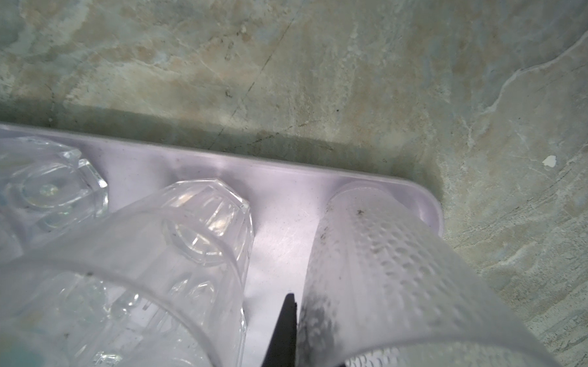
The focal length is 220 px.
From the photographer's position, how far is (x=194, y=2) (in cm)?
11.7

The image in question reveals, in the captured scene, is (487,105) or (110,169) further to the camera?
(110,169)

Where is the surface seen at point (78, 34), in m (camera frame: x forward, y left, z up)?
(0.125, 0.119, 0.078)

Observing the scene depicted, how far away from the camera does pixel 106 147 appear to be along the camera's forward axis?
0.14 m

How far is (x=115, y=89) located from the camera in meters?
0.13

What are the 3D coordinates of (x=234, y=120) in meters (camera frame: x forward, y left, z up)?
(0.136, 0.036, 0.036)

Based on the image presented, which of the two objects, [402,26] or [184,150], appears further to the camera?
[184,150]

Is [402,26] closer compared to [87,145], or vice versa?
[402,26]

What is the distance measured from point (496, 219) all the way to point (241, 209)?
17.7 centimetres

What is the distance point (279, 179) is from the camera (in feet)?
0.47

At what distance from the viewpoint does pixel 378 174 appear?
14.1cm

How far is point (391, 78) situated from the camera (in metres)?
0.12

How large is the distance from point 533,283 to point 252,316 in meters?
0.22

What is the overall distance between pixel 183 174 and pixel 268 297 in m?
0.11

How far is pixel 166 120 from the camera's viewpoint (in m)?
0.14

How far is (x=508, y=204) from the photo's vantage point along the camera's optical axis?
146 mm

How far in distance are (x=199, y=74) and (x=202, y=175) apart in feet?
0.19
